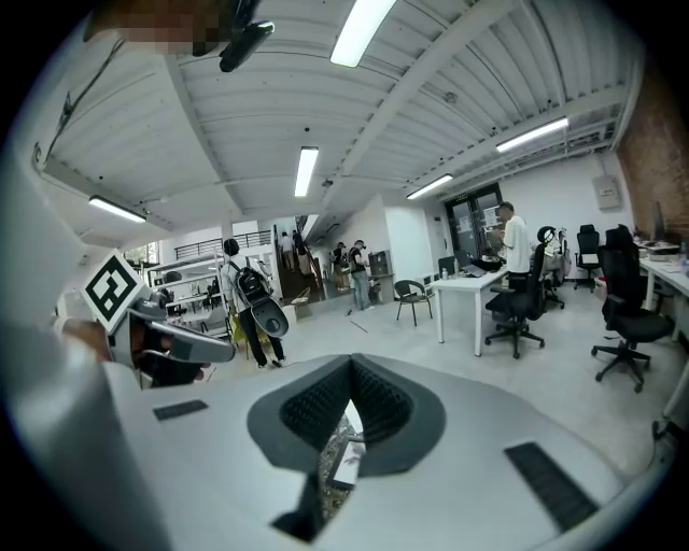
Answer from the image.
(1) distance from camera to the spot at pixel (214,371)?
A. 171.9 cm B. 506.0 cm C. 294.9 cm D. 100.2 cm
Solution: A
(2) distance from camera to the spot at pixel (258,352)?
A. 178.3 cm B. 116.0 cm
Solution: A
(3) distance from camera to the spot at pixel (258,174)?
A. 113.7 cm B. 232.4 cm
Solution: B
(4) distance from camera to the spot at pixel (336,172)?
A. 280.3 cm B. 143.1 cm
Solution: A
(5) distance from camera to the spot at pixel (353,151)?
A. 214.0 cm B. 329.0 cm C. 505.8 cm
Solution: A
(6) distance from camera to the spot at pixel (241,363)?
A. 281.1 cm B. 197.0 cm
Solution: B
